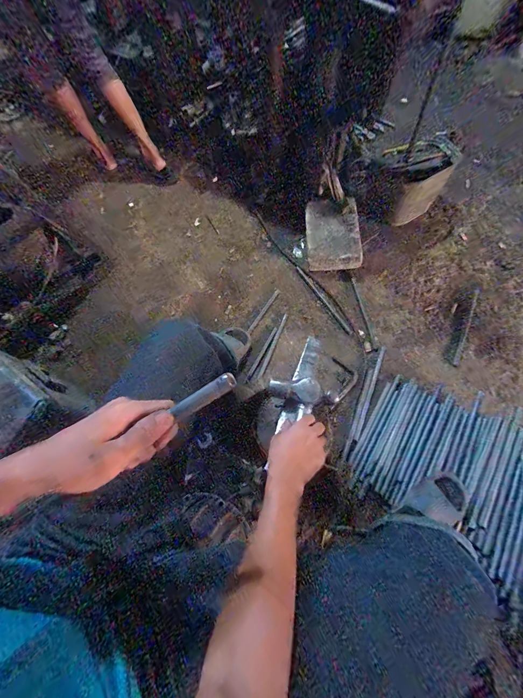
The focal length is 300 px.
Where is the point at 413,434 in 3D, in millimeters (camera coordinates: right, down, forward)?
(445, 252, 877)

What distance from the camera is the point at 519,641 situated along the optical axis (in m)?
0.62

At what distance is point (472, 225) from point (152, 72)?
142.0 centimetres

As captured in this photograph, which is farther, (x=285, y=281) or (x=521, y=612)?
(x=285, y=281)

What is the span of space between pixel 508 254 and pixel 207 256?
120.8 cm

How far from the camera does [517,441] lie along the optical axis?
81.8cm

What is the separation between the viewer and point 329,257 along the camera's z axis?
1130mm

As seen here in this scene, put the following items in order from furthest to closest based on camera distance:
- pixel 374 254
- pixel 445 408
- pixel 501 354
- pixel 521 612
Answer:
pixel 374 254 > pixel 501 354 > pixel 445 408 > pixel 521 612

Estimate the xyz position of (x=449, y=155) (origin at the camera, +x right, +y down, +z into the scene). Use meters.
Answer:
(0.692, -0.712, 1.106)

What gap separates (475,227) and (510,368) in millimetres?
619

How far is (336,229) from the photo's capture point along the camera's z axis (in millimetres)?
1144

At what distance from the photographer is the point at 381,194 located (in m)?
1.21

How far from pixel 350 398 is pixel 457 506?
373 millimetres

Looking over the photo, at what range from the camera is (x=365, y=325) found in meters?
1.08

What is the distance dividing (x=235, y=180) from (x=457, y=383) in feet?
3.88

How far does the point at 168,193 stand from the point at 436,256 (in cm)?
117.2

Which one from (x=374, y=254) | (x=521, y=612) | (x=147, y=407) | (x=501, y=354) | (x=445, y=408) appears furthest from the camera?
(x=374, y=254)

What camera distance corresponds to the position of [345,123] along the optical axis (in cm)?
110.3

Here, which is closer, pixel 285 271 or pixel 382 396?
pixel 382 396

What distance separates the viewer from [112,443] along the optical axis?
0.26m

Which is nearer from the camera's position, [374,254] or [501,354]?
[501,354]

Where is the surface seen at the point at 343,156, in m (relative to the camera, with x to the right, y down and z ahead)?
(0.316, -0.739, 1.154)

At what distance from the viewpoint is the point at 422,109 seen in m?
1.07
